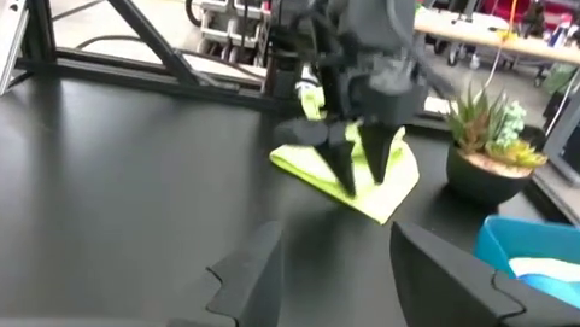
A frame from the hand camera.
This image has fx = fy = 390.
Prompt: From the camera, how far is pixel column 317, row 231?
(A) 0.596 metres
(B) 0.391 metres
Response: B

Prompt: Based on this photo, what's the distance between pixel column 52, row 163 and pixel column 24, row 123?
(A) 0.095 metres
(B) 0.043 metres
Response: A

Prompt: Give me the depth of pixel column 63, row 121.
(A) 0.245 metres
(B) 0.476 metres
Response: B

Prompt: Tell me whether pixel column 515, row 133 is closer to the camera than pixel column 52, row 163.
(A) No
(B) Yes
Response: A

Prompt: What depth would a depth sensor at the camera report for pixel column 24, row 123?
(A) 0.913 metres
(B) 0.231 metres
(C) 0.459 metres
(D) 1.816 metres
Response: C

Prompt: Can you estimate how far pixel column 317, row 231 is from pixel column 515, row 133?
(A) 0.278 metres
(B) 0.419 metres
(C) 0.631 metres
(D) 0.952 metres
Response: A

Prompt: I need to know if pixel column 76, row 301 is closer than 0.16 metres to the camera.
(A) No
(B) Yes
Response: A

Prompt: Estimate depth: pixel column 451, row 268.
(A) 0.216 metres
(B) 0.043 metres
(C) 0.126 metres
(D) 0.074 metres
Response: D

